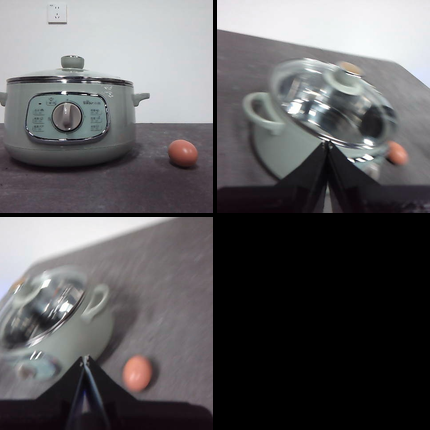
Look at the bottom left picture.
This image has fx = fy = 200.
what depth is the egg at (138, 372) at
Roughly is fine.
Somewhere near 12 inches.
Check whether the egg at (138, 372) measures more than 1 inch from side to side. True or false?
true
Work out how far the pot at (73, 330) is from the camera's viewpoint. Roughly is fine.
The depth is 13 inches.
